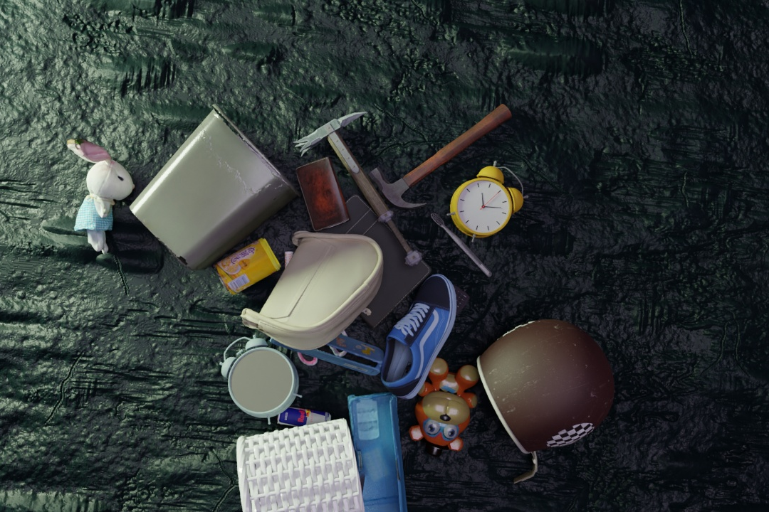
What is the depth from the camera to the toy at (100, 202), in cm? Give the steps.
Opposite edges: (93, 142), (103, 254)
True size parallel to the image plane ≈ 19.8 cm
Apparent size = √((103 − 93)² + (254 − 142)²) = 112 px
Focal length ≈ 650 px
Distance = focal length × true size / apparent size = 650 × 19.8 / 112 = 114.9 cm
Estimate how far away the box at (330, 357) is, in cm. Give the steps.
Opposite edges: (271, 339), (380, 373)
True size parallel to the image plane ≈ 20.6 cm
Apparent size = √((380 − 271)² + (373 − 339)²) = 114 px
Distance = focal length × true size / apparent size = 650 × 20.6 / 114 = 117.5 cm
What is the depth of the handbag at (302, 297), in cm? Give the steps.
Opposite edges: (359, 234), (284, 345)
True size parallel to the image plane ≈ 23.5 cm
Apparent size = √((359 − 284)² + (345 − 234)²) = 134 px
Distance = focal length × true size / apparent size = 650 × 23.5 / 134 = 114.0 cm
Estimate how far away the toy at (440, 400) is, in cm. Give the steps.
Opposite edges: (466, 364), (436, 455)
True size parallel to the image plane ≈ 17.7 cm
Apparent size = √((466 − 436)² + (455 − 364)²) = 96 px
Distance = focal length × true size / apparent size = 650 × 17.7 / 96 = 119.8 cm
